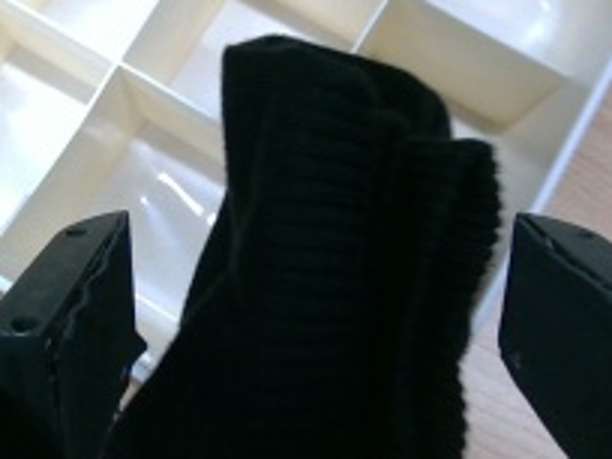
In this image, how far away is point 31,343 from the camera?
2.53 inches

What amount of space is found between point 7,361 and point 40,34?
164mm

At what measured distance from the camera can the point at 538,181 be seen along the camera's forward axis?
0.529 feet

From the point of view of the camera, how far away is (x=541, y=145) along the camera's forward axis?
0.183 meters

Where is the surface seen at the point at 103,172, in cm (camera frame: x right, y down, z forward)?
(-6.9, -1.9, 21.8)

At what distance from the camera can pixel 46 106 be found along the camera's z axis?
0.747 ft

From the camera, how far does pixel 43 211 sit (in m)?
0.187

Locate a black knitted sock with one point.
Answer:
[331, 349]

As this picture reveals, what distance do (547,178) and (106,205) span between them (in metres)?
0.143

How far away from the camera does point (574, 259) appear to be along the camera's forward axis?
8.4cm

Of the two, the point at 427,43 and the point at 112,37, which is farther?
the point at 112,37

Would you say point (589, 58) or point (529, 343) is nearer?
point (529, 343)

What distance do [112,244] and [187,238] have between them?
0.135m

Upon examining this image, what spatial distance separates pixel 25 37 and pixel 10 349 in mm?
181

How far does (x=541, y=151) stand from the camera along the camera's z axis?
17.8cm

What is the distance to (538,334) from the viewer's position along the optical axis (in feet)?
0.297

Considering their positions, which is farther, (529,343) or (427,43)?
(427,43)

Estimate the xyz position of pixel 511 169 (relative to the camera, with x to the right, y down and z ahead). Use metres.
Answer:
(0.065, -0.019, 0.213)
